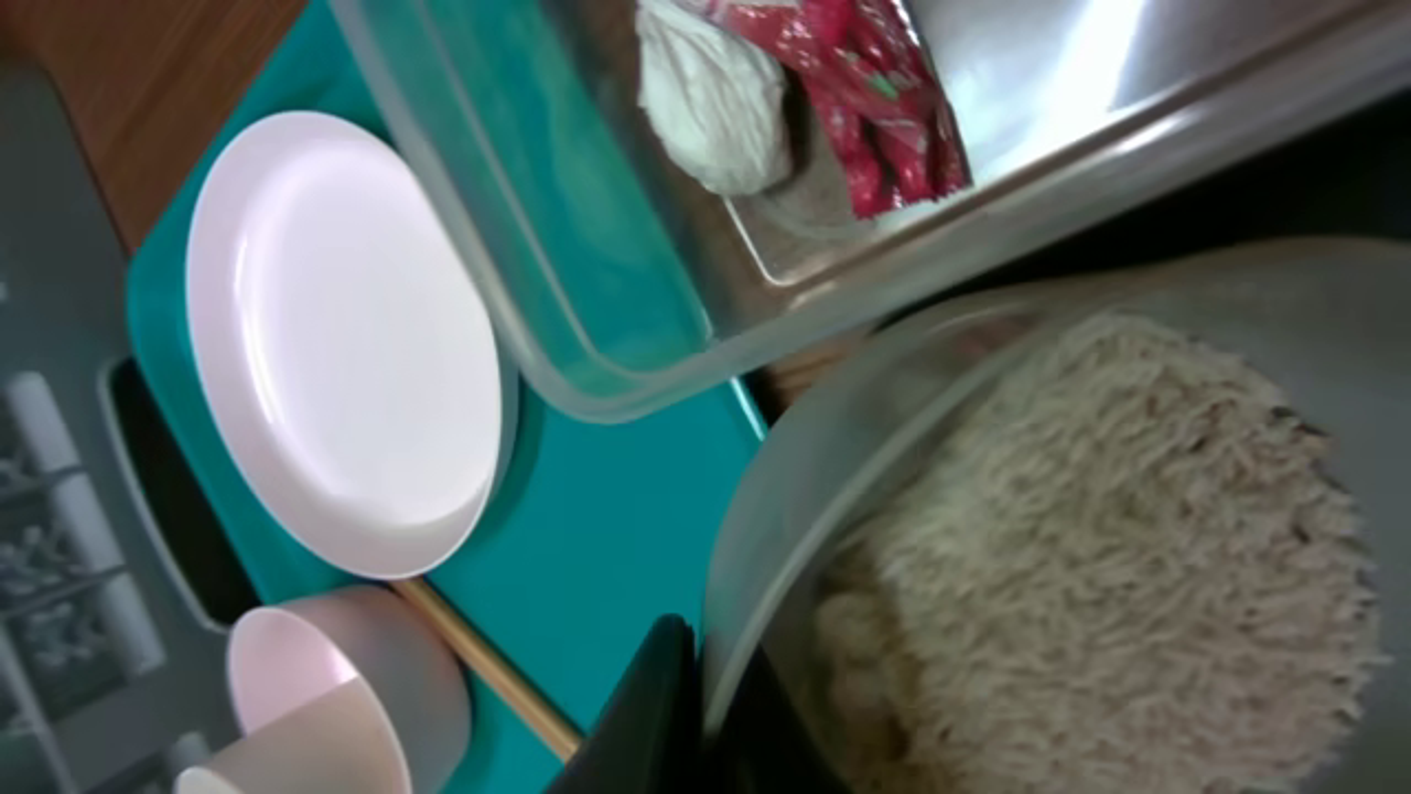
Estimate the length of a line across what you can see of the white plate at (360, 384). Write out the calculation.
Physical size ≈ 18.0 cm
Opposite edges: (231, 144), (450, 552)
Size in the image = √((450 - 231)² + (552 - 144)²) = 463 px
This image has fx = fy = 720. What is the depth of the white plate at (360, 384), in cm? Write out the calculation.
Depth = focal length · physical size / size in the image = 720 · 18.0 / 463 = 28.0 cm
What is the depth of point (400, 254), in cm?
27.2
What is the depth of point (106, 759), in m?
0.318
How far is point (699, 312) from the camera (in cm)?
22.2
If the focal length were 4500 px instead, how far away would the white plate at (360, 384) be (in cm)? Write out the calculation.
Depth = focal length · physical size / size in the image = 4500 · 18.0 / 463 = 174.9 cm
